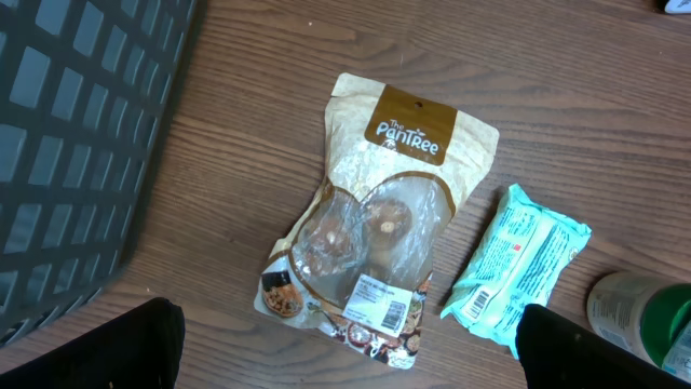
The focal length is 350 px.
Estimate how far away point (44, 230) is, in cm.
18.7
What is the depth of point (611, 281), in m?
0.30
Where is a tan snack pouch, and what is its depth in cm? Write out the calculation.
Pixel: (347, 276)
Edge pixels: (330, 335), (423, 98)
Span in pixels = √((423 − 330)² + (335 − 98)²) = 255 px
True span ≈ 21.9 cm
Distance = focal length × true span ÷ span in pixels = 350 × 21.9 ÷ 255 = 30.1 cm
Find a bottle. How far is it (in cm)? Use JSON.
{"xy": [639, 304], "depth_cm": 25.6}
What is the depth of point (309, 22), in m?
0.33
